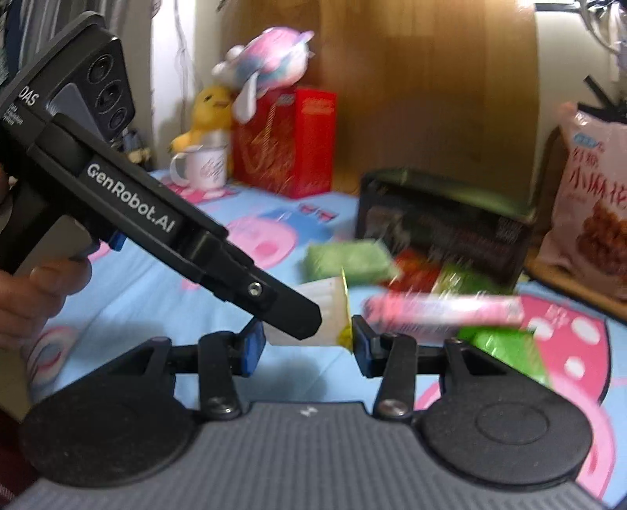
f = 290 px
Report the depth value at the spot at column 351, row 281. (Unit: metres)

0.257 metres

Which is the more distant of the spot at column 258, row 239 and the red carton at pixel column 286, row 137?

the red carton at pixel column 286, row 137

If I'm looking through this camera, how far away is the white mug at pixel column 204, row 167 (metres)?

0.521 metres

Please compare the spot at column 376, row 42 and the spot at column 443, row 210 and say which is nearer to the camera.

the spot at column 443, row 210

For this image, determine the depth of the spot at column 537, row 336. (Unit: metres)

0.187 metres

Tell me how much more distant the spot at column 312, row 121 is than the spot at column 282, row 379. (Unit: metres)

0.287 metres

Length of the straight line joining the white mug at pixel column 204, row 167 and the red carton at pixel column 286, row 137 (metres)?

0.173 metres

